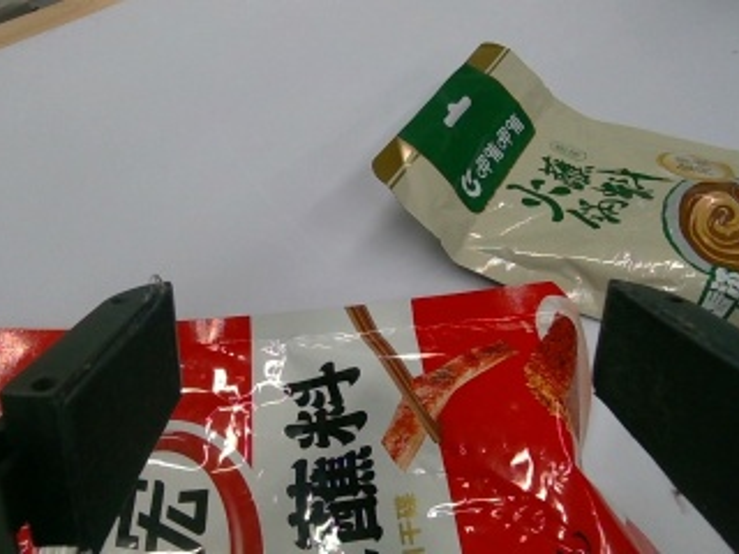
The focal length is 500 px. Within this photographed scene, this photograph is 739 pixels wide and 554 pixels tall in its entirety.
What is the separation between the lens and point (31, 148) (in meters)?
0.256

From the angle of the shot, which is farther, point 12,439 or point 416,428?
point 416,428

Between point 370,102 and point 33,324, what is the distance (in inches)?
7.77

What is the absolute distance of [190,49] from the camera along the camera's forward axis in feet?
1.028

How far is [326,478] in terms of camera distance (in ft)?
0.490

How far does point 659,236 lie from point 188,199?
20.0cm

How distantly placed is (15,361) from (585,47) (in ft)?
1.093

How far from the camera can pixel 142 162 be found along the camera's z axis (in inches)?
9.82

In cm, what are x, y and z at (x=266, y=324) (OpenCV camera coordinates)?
(-3.7, 1.7, 17.9)

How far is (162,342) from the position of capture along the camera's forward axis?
0.087 meters

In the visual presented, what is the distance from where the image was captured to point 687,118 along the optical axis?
0.267m

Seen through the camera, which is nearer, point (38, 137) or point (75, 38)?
point (38, 137)

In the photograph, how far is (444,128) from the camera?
0.726ft

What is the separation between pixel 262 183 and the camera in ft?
0.786

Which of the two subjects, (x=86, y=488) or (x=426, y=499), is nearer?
(x=86, y=488)

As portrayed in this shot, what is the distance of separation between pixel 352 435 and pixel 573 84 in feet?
0.770

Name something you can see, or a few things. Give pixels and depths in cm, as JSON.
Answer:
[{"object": "red packet", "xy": [386, 439], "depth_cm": 15.2}]

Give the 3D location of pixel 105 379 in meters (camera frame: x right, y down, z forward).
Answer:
(-0.038, 0.015, 0.069)
